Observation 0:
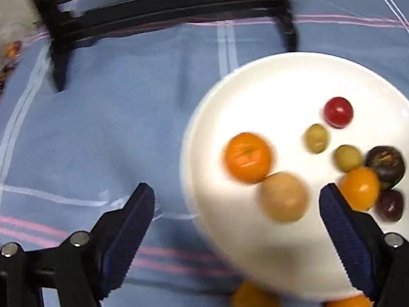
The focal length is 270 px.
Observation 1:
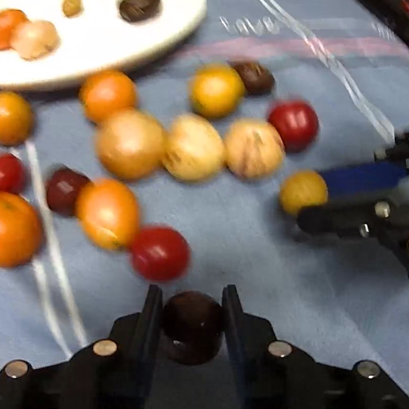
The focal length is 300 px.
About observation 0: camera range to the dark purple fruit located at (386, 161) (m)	0.22
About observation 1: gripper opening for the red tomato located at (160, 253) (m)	0.03
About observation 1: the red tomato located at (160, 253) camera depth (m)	0.15
